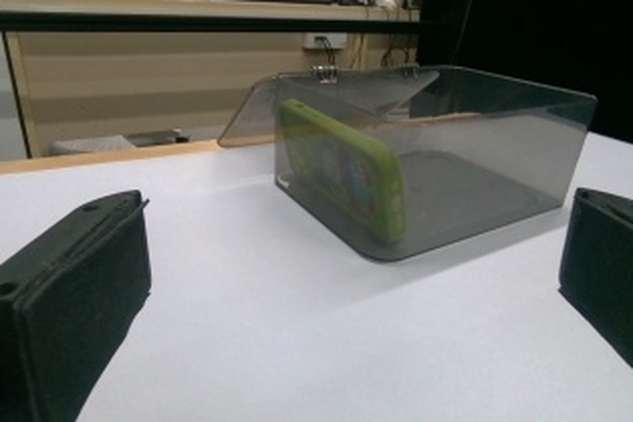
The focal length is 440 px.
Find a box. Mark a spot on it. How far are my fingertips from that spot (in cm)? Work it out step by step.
Where the fingertips would meet: pixel (344, 208), depth: about 11.4 cm
Box: pixel (426, 154), depth: about 27.0 cm
Forward = object depth - fingertip depth = 27.0 - 11.4 = 15.6 cm
Right of the fingertips: about 6.4 cm
Down from the fingertips: about -2.3 cm
Straight-line distance = sqrt(forward^2 + right^2 + down^2) = sqrt(15.6^2 + 6.4^2 + (-2.3)^2) = 17.0 cm
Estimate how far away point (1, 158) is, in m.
1.274
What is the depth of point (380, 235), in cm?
28.6
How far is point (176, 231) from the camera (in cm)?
32.1
